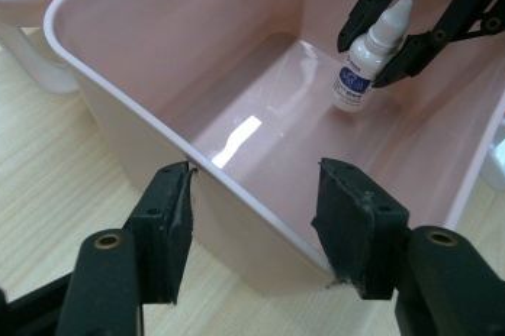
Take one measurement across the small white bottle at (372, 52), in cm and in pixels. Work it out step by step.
Actual span ≈ 2.3 cm
Endpoints: (355, 42), (387, 61)
Apparent span = √((387 - 355)² + (61 - 42)²) = 37 px
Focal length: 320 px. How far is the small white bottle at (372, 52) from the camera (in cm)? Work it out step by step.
Distance = focal length × actual span / apparent span = 320 × 2.3 / 37 = 19.9 cm
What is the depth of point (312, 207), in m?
0.226
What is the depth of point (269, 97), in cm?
26.6
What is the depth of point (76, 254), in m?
0.198
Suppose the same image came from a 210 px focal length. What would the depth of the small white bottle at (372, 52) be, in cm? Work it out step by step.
Distance = focal length × actual span / apparent span = 210 × 2.3 / 37 = 13.1 cm
